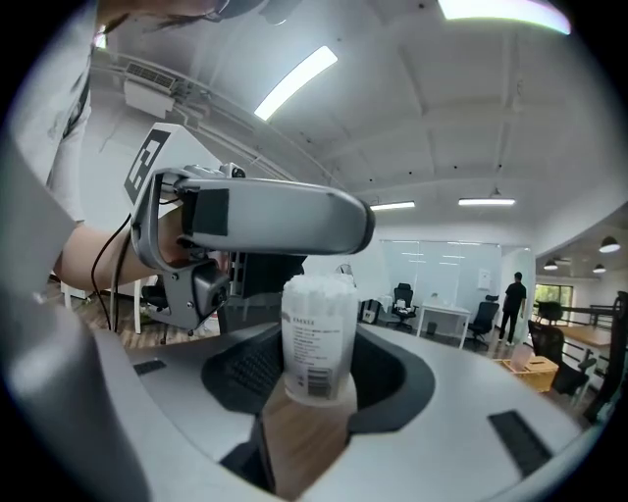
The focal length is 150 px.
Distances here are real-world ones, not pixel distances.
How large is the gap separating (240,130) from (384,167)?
3076 millimetres

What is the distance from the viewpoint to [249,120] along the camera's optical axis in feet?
6.22

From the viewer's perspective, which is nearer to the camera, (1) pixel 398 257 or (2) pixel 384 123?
(2) pixel 384 123

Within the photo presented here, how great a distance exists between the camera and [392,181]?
10.655 feet

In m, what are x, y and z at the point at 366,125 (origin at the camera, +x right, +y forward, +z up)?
(0.866, 2.096, 2.259)

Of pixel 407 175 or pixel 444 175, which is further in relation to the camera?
pixel 407 175

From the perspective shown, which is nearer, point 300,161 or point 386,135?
point 386,135

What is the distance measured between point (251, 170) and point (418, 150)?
3.33 meters

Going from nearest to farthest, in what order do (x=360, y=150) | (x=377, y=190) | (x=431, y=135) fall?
1. (x=431, y=135)
2. (x=360, y=150)
3. (x=377, y=190)

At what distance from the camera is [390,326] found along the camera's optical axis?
310.6 cm

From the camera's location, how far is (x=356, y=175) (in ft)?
11.65

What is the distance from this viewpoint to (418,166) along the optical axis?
2.61 metres

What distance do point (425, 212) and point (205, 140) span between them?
5240 millimetres

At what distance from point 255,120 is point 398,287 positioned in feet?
15.42

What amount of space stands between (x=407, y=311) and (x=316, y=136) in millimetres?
4306

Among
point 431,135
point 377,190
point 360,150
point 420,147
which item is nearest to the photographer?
point 431,135

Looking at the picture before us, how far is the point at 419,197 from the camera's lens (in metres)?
3.54

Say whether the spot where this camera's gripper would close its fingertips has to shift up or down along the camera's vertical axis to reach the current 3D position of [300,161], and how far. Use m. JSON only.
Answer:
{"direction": "up", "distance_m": 2.126}

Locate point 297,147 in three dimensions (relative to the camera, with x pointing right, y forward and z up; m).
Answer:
(-0.324, 2.093, 1.678)

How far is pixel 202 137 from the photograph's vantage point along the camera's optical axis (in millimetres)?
1825

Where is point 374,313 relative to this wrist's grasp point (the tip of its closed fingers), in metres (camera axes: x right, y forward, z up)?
(1.385, 3.231, -1.462)

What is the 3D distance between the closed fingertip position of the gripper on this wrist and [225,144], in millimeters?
2831

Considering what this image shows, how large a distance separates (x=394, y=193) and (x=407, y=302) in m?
2.88

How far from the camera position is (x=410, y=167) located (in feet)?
8.94

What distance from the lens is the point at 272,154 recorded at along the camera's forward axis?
101.67 inches

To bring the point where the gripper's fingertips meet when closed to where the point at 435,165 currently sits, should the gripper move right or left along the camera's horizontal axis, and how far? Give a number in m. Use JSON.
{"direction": "right", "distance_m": 2.503}

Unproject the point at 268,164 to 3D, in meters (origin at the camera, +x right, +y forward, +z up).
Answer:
(-0.873, 2.320, 1.540)
